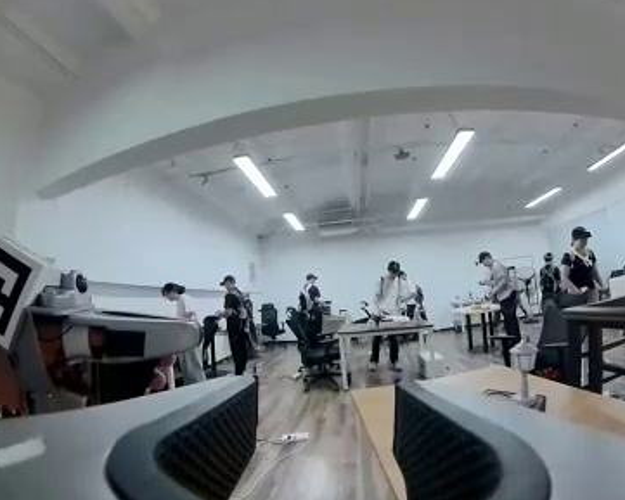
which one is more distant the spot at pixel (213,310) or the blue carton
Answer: not visible
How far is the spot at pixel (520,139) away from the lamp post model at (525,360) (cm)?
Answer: 534cm
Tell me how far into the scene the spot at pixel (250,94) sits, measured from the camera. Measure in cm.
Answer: 132cm
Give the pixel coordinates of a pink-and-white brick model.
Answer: pink-and-white brick model not found
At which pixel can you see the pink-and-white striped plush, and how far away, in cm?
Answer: not visible
